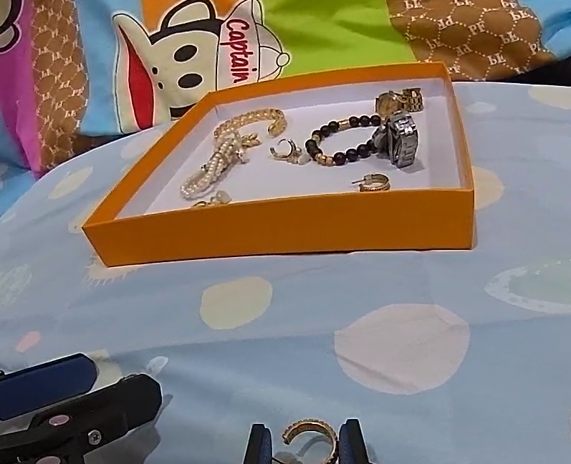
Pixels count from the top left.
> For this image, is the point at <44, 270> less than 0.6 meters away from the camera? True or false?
True
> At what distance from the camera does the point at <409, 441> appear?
The point at <409, 441> appears at a camera distance of 12.3 centimeters.
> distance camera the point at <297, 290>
Along the camera's viewing axis, the point at <297, 290> is 19.3 centimeters out.
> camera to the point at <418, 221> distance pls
Seen from the camera, the point at <418, 221> lies at a depth of 18.5 centimeters.
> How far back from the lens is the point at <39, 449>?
The range from the camera to the point at <39, 449> is 10.1 centimeters.
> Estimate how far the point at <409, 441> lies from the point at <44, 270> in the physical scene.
The direct distance between the point at <44, 270> and the point at <409, 441> works out to 27.1 centimeters.
